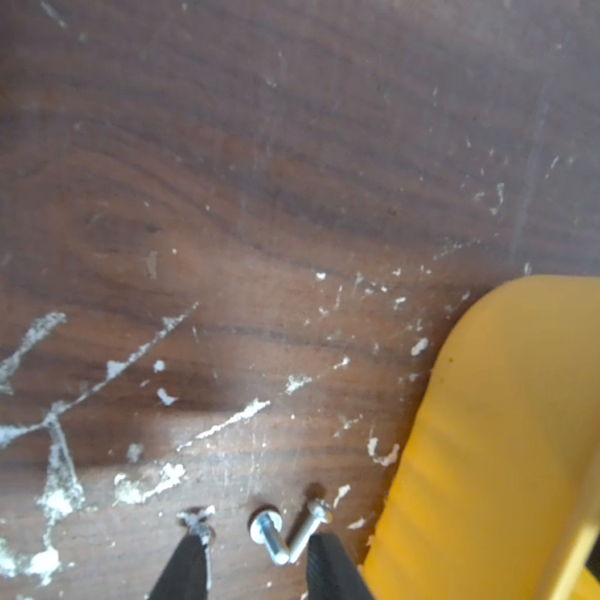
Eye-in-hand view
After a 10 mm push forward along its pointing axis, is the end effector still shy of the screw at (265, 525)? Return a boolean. true
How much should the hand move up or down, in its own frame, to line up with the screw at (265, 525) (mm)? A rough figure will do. 27 mm down
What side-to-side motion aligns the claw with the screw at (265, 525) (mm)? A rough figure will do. 5 mm right
